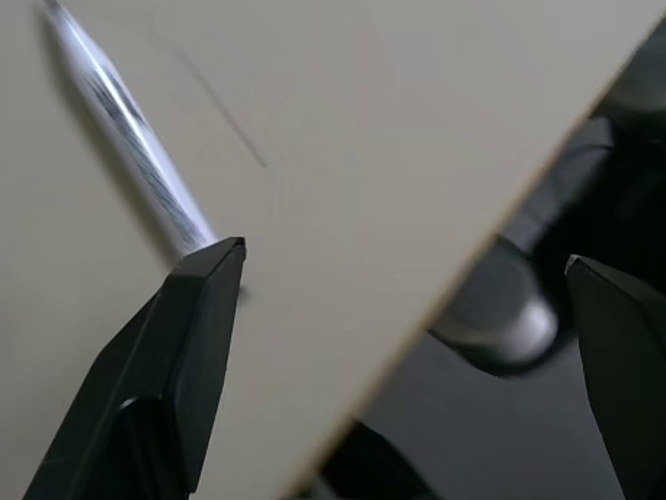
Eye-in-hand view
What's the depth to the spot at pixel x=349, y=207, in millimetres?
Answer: around 233 millimetres
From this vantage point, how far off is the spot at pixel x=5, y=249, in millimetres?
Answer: around 192 millimetres
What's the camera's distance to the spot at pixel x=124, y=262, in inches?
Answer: around 8.1 inches
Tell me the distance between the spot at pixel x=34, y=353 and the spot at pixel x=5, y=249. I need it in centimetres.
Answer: around 3.7 centimetres
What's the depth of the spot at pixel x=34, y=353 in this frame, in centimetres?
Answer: around 20.0 centimetres
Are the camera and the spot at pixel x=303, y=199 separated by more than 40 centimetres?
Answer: nope
